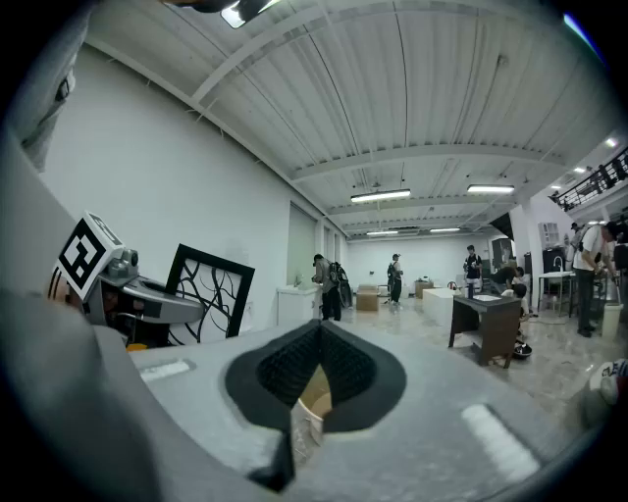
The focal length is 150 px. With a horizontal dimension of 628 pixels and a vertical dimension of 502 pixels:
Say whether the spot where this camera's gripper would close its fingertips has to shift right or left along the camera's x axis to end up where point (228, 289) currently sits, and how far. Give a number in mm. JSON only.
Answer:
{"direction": "left", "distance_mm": 121}

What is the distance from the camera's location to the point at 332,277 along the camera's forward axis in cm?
268.4

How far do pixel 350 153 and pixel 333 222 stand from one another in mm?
2809

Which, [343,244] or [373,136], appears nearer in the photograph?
[373,136]

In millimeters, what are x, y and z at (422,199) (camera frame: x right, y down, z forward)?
(2714, -1160, 3322)

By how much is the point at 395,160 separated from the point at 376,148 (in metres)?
0.36

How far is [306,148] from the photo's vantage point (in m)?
2.08

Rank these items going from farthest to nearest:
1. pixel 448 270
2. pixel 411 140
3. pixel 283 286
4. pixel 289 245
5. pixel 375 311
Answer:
pixel 448 270 > pixel 375 311 > pixel 289 245 > pixel 283 286 > pixel 411 140

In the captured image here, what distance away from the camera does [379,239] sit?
541.4 centimetres

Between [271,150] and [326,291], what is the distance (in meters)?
2.59

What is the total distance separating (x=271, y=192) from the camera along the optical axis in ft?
7.75

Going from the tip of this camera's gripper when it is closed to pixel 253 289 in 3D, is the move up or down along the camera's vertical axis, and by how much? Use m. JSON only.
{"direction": "down", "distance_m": 0.585}

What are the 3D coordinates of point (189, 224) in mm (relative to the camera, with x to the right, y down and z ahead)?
(-1271, -198, 1193)

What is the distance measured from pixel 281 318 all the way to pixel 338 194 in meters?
2.95

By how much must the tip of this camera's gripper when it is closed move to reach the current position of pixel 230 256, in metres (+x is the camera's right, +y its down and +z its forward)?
(-0.965, 0.084, 1.385)

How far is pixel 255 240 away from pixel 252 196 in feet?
2.10

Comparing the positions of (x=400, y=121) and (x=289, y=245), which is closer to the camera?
(x=400, y=121)

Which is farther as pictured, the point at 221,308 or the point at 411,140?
the point at 411,140

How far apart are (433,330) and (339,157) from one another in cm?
351.7

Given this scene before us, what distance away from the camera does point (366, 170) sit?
8.405 ft

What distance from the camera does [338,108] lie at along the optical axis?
1407 mm

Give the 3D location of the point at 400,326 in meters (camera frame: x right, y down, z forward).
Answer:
(1.641, 1.655, 2.502)

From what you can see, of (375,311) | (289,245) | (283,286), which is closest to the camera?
(283,286)

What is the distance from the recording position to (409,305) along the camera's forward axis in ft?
13.50

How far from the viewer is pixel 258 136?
1795 mm

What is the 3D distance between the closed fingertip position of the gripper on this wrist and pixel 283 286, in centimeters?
260.0

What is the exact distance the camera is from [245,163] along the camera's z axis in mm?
1851
